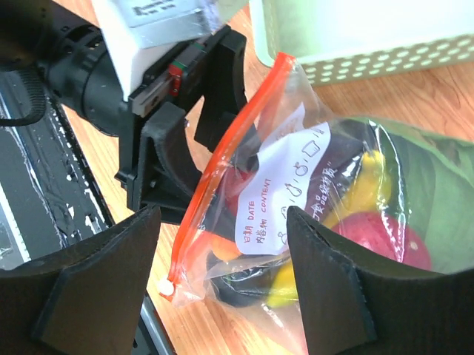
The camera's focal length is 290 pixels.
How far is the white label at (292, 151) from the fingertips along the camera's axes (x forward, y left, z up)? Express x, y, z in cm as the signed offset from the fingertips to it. (4.8, -4.6, 3.6)
